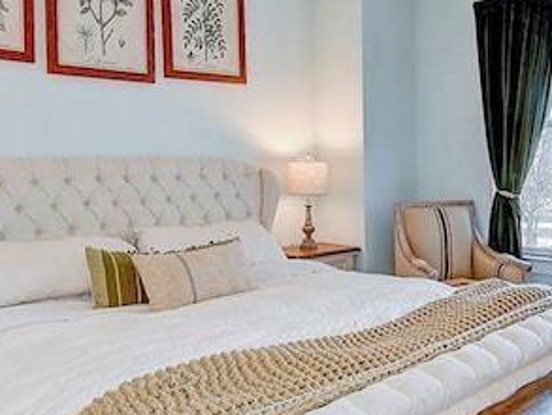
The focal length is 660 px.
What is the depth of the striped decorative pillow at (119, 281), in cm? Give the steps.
Endpoints: (85, 248), (146, 302)
Physical size: about 35.4 cm
Size in the image = sqrt((146 - 85)^2 + (302 - 248)^2) = 81 px
Depth = focal length * physical size / size in the image = 660 * 35.4 / 81 = 288.4 cm
